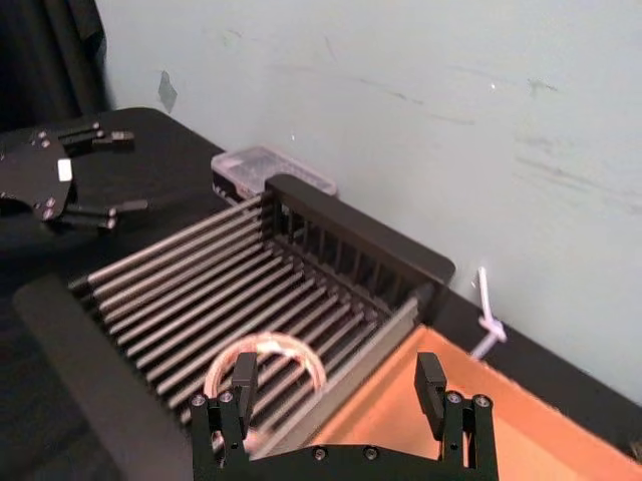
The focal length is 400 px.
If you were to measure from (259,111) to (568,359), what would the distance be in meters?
0.484

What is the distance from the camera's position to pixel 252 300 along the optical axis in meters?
0.395

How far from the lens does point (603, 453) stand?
0.266 meters

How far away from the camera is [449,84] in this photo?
1.141 ft

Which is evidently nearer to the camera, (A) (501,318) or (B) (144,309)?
(B) (144,309)

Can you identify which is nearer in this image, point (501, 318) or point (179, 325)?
point (179, 325)

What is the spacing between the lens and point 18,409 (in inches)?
11.70

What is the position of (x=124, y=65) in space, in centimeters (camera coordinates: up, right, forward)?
(39.1, -42.9, 84.5)

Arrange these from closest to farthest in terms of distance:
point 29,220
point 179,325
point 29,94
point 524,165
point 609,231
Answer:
point 609,231 → point 524,165 → point 179,325 → point 29,220 → point 29,94

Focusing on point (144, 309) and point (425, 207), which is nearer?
point (144, 309)

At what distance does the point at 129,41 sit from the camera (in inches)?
30.68

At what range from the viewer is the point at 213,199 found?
54.2cm

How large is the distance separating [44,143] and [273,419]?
0.288 meters

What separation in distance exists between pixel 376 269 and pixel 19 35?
0.926 metres

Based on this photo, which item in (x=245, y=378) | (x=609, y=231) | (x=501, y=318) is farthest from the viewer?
(x=501, y=318)

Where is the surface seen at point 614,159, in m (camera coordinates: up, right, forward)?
(0.063, 0.210, 0.283)

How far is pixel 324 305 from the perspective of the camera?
1.259 ft

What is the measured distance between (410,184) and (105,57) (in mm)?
853

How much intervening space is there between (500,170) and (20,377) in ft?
1.437

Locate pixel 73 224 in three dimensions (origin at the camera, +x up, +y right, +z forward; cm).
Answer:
(1.7, -19.2, 30.1)

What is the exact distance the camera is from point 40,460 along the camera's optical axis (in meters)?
0.271

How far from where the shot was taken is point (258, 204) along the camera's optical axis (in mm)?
423

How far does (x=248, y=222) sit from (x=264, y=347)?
0.144 m
